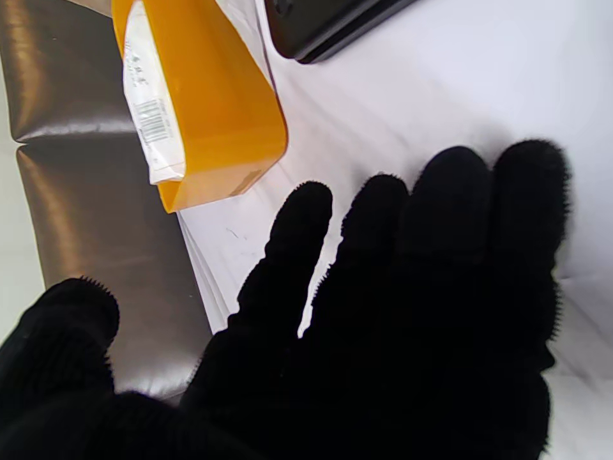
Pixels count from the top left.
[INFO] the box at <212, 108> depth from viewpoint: 0.179 m
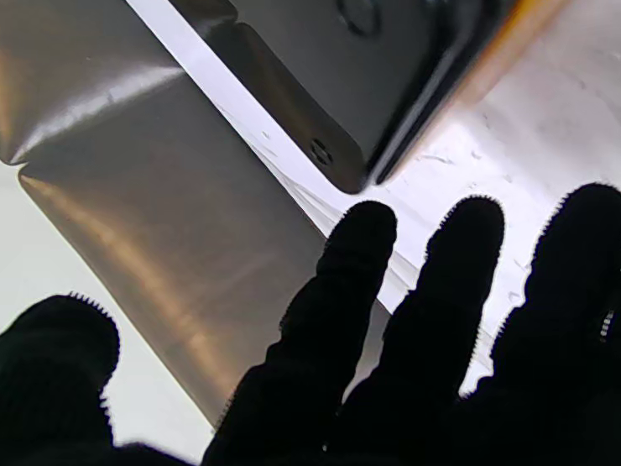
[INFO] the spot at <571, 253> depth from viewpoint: 0.079 m
